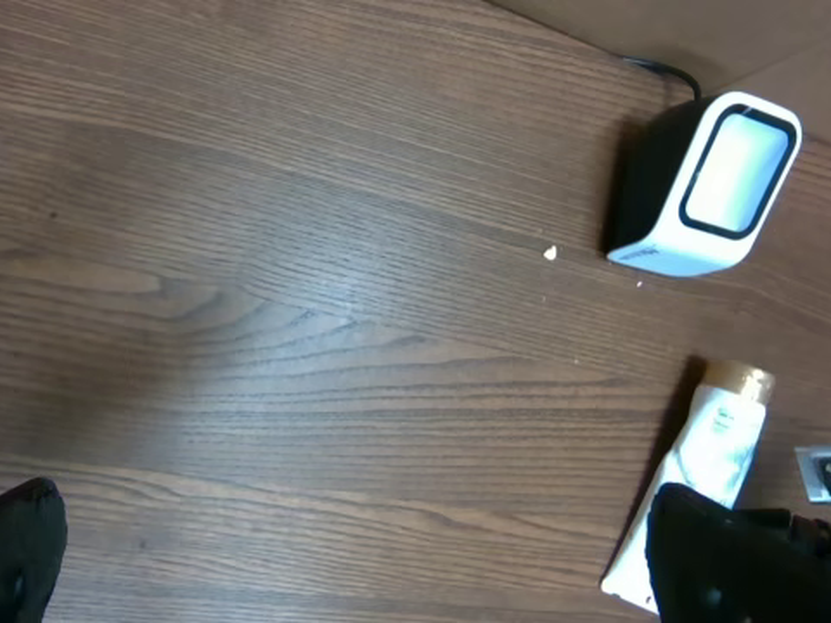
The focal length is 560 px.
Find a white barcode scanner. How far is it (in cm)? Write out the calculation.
Location: (710, 165)
Edges: (633, 154), (766, 217)
Apparent span = sqrt((766 - 633)^2 + (217 - 154)^2) = 147 px
Physical span ≈ 10.3 cm
Depth = focal length * physical span / apparent span = 560 * 10.3 / 147 = 39.2 cm
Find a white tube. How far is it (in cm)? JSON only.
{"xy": [705, 464], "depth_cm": 44.8}
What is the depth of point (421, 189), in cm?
40.7
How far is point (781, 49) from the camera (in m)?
0.408
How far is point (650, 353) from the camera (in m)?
0.468
